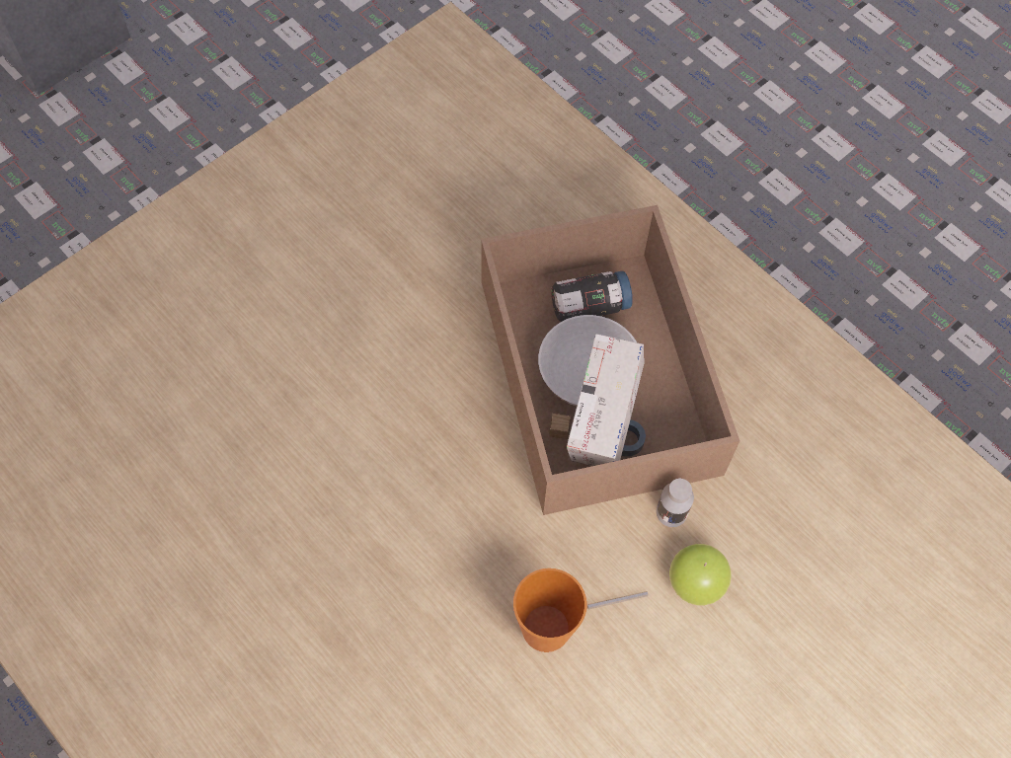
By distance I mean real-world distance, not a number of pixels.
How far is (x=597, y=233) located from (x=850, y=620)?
2.100ft

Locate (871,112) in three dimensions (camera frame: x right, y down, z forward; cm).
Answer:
(86.8, -63.4, 293.3)

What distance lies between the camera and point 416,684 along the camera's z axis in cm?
158.6

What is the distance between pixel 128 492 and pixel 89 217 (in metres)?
1.260

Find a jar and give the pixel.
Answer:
[591,295]

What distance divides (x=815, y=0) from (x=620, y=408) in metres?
1.885

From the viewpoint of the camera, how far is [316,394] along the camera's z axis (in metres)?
1.769

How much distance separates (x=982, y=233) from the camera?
278.3 centimetres

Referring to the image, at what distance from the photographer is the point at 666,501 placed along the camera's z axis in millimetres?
1632

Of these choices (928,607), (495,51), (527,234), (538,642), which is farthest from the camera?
(495,51)

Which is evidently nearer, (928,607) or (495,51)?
(928,607)

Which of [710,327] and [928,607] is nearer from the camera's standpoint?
[928,607]

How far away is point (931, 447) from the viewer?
1.744 metres

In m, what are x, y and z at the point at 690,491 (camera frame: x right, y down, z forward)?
(0.242, 0.147, 1.616)

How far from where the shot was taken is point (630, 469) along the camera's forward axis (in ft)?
5.287

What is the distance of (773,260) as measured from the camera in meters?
2.744

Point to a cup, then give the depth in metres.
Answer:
[549, 608], 1.629 metres

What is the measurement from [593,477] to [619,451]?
0.193 feet

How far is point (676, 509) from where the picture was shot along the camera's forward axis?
163.0cm
